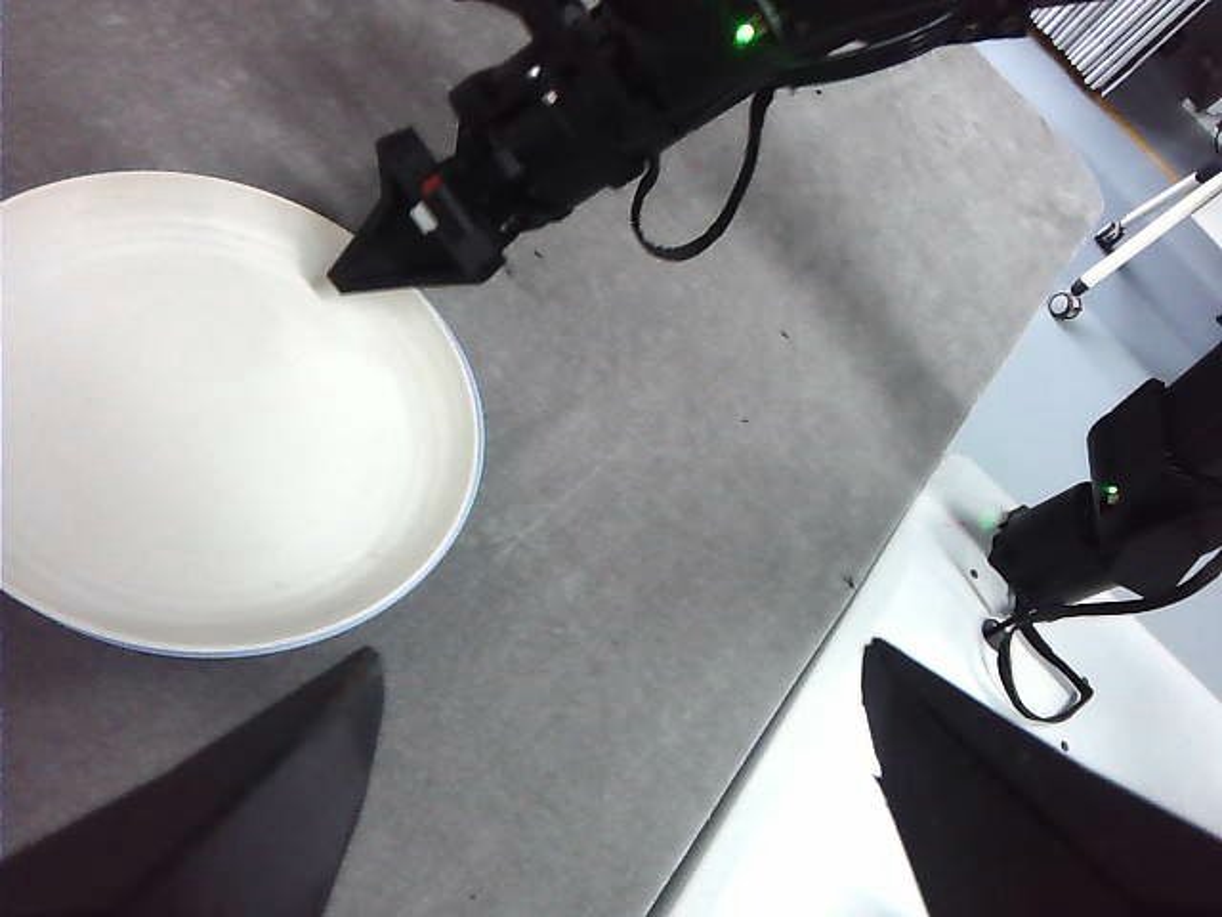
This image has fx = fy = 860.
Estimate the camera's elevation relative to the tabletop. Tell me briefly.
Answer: The camera is 0.346 m above the tabletop.
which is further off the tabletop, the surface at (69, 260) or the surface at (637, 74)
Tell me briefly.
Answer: The one that's higher is the surface at (637, 74).
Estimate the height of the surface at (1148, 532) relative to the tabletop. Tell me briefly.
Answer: Relative to the tabletop, the height of the surface at (1148, 532) is 0.110 m.
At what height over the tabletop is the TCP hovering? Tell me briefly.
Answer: The tool tip's height over the tabletop is 0.237 m.
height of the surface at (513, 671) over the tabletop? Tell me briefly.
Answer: Relative to the tabletop, the height of the surface at (513, 671) is 0.000 m.
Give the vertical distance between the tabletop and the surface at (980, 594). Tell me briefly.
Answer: Relative to the tabletop, the height of the surface at (980, 594) is 0.000 m.
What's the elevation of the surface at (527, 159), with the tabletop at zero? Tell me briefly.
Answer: Measured up from the tabletop, the surface at (527, 159) is at 0.116 m.
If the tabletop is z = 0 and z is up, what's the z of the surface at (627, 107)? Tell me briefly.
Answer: The surface at (627, 107) is 0.153 m above the tabletop.
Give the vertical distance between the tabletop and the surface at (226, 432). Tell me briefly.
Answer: Measured up from the tabletop, the surface at (226, 432) is at 0.015 m.
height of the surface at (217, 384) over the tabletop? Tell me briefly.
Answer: The surface at (217, 384) is 0.015 m above the tabletop.
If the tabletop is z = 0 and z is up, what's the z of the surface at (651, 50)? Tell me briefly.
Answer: The surface at (651, 50) is 0.174 m above the tabletop.
